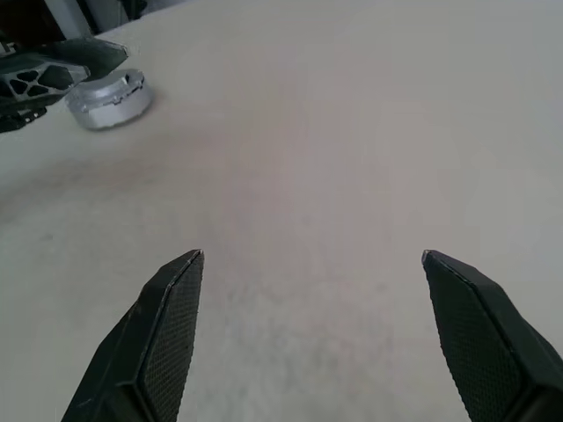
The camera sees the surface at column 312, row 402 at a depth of 0.156 m.
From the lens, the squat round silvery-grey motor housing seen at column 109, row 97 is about 0.372 m away.
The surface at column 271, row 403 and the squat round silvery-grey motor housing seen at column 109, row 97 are 0.349 m apart.
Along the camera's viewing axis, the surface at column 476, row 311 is 0.076 m out.
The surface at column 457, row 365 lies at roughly 0.083 m from the camera.
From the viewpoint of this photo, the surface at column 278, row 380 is 0.167 m away.
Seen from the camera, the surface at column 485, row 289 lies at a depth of 0.078 m.
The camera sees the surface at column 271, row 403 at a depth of 0.160 m.
